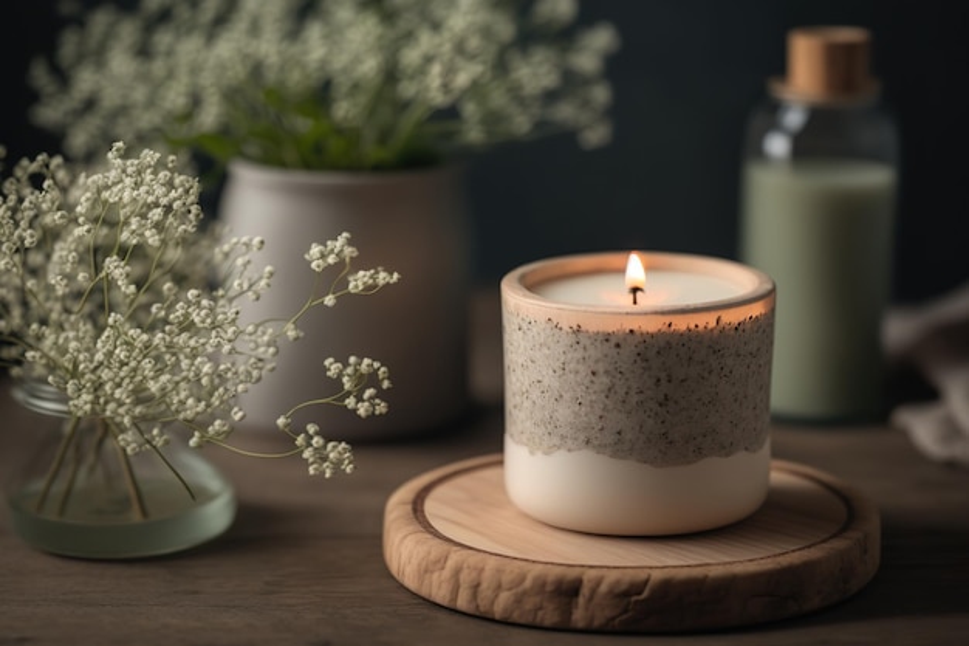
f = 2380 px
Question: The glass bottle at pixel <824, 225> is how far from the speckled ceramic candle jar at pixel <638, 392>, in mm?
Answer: About 207 mm.

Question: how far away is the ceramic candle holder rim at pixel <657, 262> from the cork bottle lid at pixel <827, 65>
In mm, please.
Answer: About 153 mm.

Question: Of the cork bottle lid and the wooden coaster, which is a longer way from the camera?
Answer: The cork bottle lid.

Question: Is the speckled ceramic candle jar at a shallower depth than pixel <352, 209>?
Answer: Yes.

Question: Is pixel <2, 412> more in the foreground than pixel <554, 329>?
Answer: No.

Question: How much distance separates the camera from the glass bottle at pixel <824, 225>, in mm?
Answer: About 902 mm.

